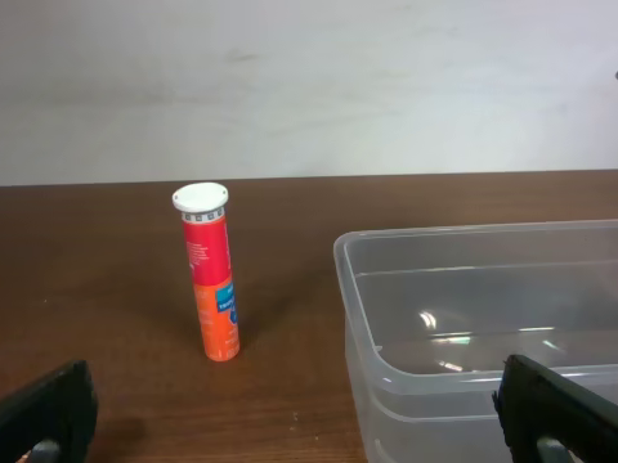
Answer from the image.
Of point 89,401 and point 357,201, nearest the camera position is point 89,401.
